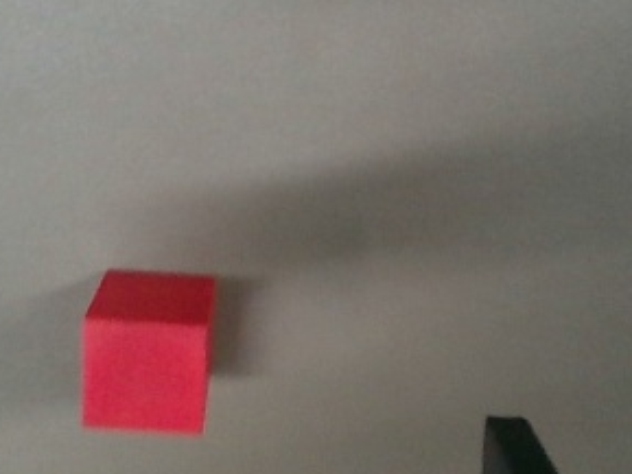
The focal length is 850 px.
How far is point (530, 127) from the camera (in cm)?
24.5
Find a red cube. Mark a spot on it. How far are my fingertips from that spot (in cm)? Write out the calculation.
Where the fingertips would meet: pixel (235, 469), depth ≈ 16.4 cm
Red cube: pixel (147, 320), depth ≈ 23.0 cm
Forward = object depth - fingertip depth = 23.0 - 16.4 = 6.6 cm
Right of the fingertips ≈ -2.8 cm
Down from the fingertips ≈ -1.6 cm
Distance = √(forward² + right² + down²) = √(6.6² + (-2.8)² + (-1.6)²) = 7.3 cm
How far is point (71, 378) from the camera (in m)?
0.265
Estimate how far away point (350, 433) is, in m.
0.270
